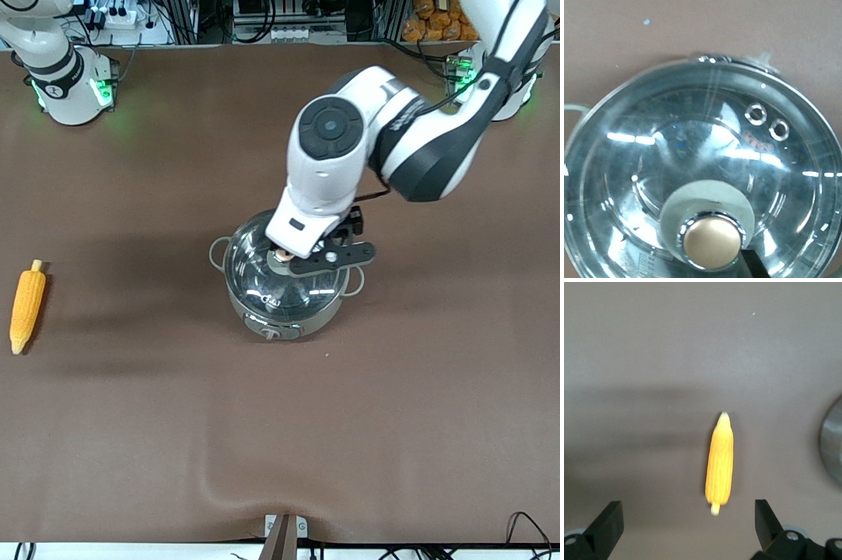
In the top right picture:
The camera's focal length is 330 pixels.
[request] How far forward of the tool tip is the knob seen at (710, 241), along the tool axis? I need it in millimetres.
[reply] 45 millimetres
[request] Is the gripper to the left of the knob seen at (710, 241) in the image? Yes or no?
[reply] yes
